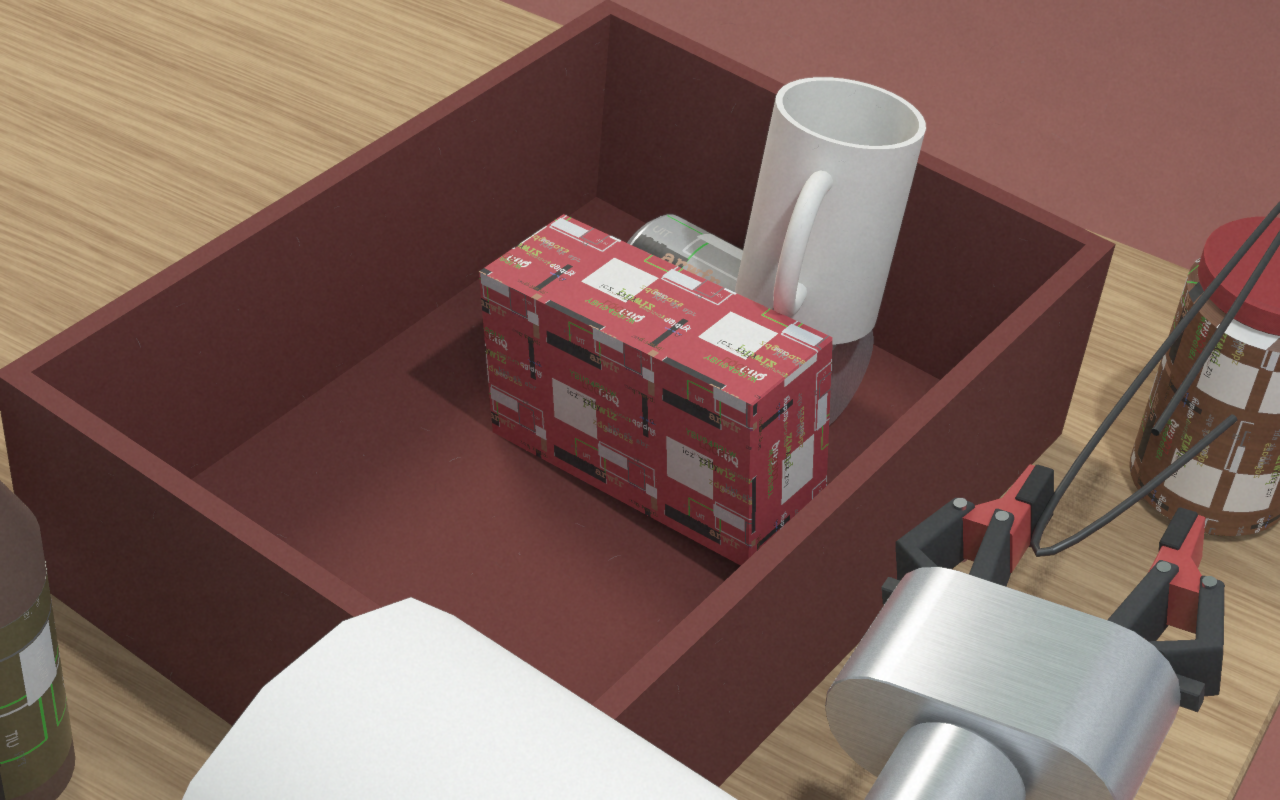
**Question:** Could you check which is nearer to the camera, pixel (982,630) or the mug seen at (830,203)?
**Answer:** Pixel (982,630)

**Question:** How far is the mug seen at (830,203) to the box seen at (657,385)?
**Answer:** About 11.1 cm

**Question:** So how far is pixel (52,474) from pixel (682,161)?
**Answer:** About 39.2 cm

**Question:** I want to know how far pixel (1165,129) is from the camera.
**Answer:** About 241.9 cm

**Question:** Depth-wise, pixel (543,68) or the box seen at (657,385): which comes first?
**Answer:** The box seen at (657,385)

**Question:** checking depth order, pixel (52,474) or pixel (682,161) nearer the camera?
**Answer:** Pixel (52,474)

